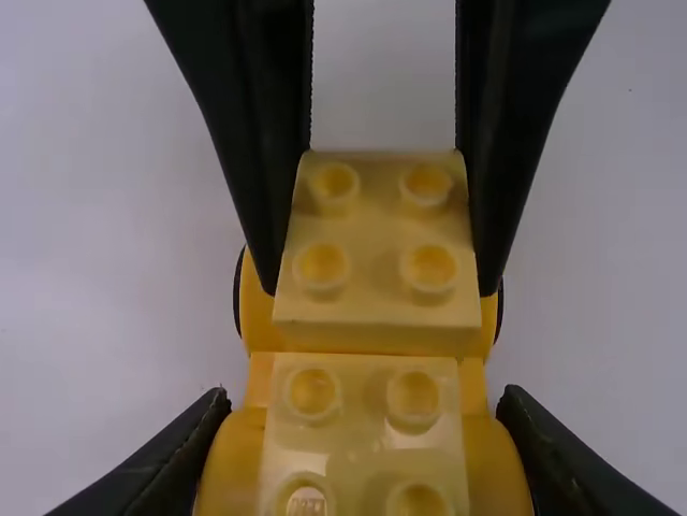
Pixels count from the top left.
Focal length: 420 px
The range from the camera to the yellow block at pixel 378,274 is 68 millimeters.
Relative to where the gripper currently aims, the yellow block at pixel 378,274 lies 4 millimeters right and 41 millimeters up.
